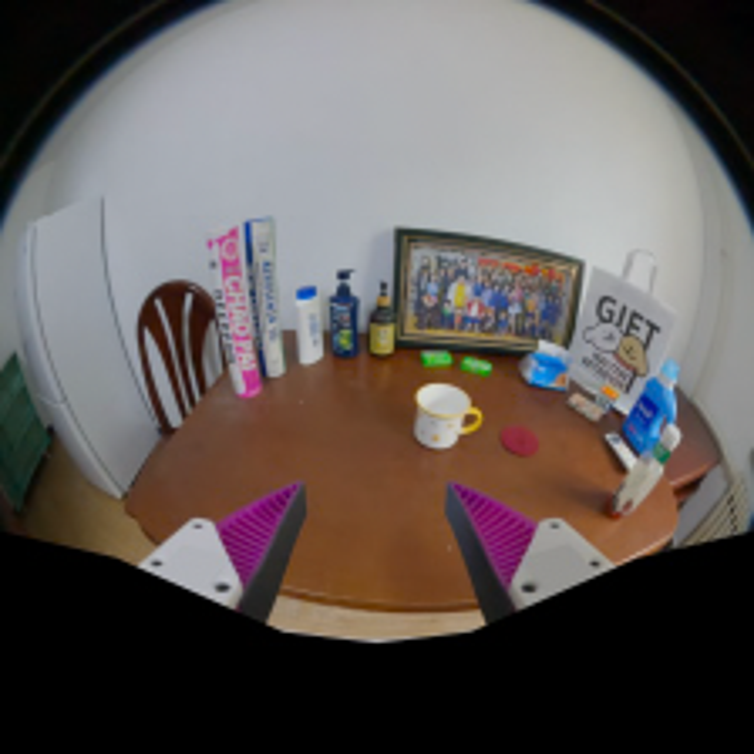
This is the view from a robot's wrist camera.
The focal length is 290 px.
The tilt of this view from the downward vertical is 56°.
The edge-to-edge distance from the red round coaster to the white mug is 3 inches.
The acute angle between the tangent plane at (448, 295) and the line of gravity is 12°.
